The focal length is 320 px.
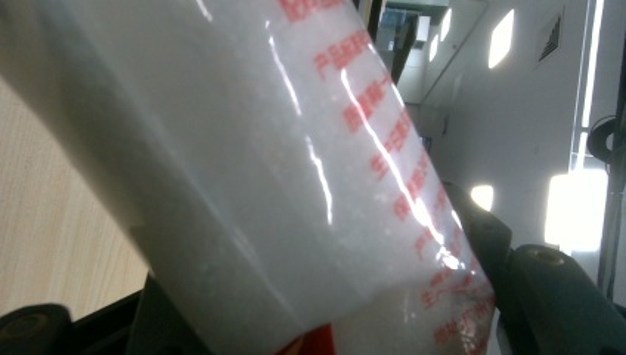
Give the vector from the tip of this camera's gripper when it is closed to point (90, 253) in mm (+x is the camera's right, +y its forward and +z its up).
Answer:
(-171, 121, -49)

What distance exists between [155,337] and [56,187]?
19.0 cm

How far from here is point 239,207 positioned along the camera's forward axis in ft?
0.178

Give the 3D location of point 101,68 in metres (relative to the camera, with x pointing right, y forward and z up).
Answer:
(-0.031, 0.046, 0.016)

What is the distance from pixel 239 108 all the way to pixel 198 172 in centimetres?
1.2

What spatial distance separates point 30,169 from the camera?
177 millimetres

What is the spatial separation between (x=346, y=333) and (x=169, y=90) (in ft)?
0.180

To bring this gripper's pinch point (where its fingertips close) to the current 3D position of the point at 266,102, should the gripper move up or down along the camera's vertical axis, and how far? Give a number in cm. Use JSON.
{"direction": "up", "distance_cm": 1.8}

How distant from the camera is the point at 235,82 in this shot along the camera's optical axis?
5.0 cm

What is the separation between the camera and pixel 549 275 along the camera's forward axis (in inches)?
2.63

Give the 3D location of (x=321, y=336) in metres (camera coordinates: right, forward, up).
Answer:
(0.002, 0.062, -0.031)

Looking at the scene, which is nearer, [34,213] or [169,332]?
[169,332]

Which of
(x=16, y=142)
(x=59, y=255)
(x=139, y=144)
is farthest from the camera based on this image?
(x=59, y=255)

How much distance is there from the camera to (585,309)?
0.198 feet

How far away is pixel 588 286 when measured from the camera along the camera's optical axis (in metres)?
0.065

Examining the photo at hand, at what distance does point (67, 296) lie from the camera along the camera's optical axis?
0.219m

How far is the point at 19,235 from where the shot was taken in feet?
0.586

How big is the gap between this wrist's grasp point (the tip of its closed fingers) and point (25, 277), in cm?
19.9

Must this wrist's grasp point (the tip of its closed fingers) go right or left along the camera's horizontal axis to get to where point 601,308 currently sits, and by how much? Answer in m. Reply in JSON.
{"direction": "right", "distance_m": 0.046}

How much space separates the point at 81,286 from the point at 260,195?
0.249m

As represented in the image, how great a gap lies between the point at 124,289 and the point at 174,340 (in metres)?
0.272

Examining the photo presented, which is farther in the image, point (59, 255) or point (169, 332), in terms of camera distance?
point (59, 255)

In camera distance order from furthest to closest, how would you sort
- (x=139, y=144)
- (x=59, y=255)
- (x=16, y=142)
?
(x=59, y=255)
(x=16, y=142)
(x=139, y=144)

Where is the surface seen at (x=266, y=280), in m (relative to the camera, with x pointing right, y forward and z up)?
(-0.008, 0.057, -0.018)

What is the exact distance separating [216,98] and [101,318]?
0.056m

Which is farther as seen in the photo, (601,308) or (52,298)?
(52,298)

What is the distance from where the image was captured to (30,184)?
0.587 ft
